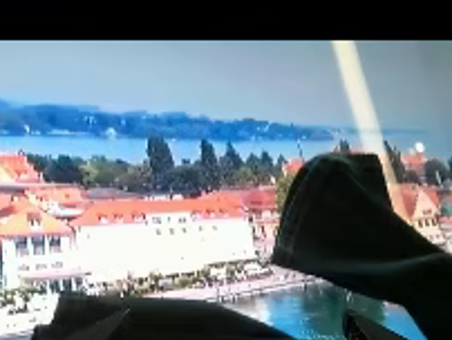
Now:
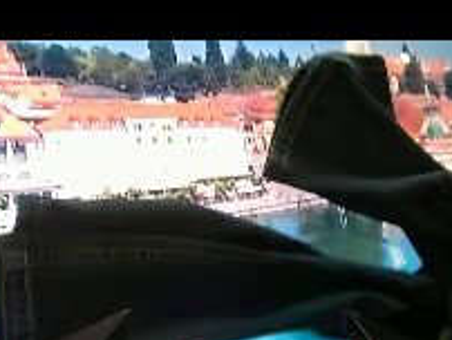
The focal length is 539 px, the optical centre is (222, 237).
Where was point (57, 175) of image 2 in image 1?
[86, 263]
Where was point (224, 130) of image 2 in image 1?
[233, 221]
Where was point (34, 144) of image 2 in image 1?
[68, 238]
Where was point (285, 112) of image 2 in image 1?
[289, 206]
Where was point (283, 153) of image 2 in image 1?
[288, 242]
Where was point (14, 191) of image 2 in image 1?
[50, 278]
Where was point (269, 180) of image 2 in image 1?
[275, 264]
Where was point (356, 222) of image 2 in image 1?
[361, 299]
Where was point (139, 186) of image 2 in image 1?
[159, 271]
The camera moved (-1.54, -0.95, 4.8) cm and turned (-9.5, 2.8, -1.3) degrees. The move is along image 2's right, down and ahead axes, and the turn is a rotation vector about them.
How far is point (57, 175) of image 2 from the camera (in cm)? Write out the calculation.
Match in image 1: (86, 263)
Lens distortion: small
Corrected for the turn = (86, 263) rotated by (9.5, -2.8, 1.3) degrees = (57, 170)
Parallax in y = 170 − 175 = -5 px, too small to triangulate
Depth ≈ 40.6 cm
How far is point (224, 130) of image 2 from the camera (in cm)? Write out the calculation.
Match in image 1: (233, 221)
Lens distortion: small
Corrected for the turn = (233, 221) rotated by (9.5, -2.8, 1.3) degrees = (208, 130)
Parallax in x = 208 − 224 = -16 px
Pixels from centre = 208 − 222 = -14 px
Depth = (focal length × move right − pixels from centre × move ahead) / parallax = (539 × (-1.54) − (-14) × 4.8) / (-16) = (-830.06 − (-67.2)) / (-16) = -762.86 / (-16) = 47.7 cm
